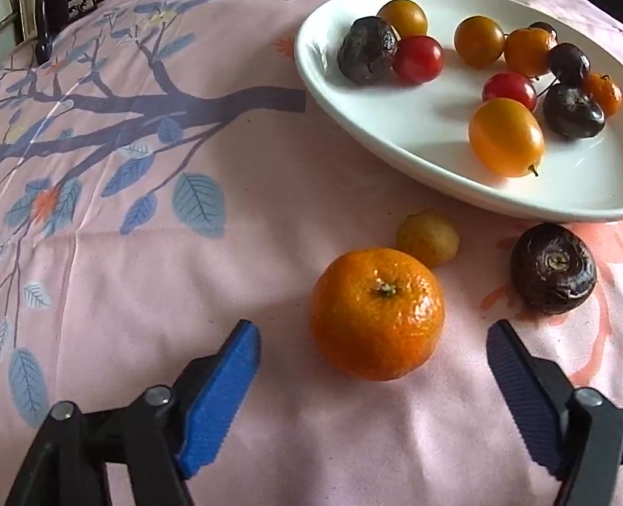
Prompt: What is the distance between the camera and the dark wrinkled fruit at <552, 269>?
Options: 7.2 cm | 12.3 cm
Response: 12.3 cm

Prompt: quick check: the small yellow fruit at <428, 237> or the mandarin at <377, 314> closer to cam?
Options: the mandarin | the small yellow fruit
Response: the mandarin

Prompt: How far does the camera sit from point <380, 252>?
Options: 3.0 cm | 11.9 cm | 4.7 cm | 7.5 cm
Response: 11.9 cm

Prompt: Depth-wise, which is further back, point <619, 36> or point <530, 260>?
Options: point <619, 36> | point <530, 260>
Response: point <619, 36>

